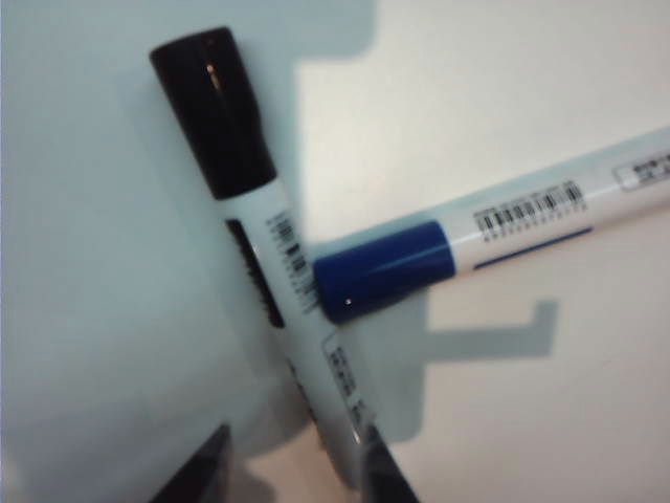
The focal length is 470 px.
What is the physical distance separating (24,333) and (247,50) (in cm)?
9.1

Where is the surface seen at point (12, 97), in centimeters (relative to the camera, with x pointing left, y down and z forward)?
(7.2, -3.4, 10.4)

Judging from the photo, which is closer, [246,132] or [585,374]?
[246,132]

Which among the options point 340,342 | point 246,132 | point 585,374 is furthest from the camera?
point 585,374

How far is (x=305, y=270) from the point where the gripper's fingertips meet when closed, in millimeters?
36

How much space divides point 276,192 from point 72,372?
0.077 metres

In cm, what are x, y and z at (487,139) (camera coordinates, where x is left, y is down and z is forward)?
(-3.5, -2.7, 11.6)

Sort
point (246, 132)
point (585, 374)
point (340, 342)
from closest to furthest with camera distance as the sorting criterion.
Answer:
1. point (246, 132)
2. point (340, 342)
3. point (585, 374)

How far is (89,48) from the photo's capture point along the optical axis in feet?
0.335

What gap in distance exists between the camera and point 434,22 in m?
0.106

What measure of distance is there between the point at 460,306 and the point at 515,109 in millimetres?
52

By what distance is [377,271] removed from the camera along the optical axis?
10.9 cm

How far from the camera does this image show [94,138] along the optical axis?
0.355ft

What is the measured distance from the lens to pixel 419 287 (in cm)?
11.1

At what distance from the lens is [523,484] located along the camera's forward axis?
154 millimetres

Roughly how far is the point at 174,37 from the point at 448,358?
0.107 metres

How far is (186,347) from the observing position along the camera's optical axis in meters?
0.128

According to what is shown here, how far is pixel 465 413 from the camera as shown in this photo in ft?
0.468

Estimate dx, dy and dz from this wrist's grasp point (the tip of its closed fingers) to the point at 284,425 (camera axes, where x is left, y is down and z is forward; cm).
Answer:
(0.8, 1.2, 4.4)

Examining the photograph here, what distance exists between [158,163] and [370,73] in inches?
2.09

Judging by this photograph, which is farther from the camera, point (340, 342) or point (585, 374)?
point (585, 374)

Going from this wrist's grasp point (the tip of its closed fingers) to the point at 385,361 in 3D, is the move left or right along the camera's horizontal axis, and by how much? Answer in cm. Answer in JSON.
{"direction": "right", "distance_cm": 2.1}

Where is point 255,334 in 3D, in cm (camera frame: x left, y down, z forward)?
(2.4, 2.2, 12.8)

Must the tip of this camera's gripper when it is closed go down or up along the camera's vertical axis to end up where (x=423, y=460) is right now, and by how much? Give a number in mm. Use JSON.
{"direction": "down", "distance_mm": 26}

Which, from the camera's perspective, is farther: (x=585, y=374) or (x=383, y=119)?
(x=585, y=374)

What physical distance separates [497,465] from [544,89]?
11.2 centimetres

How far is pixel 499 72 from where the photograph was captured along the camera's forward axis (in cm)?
11.1
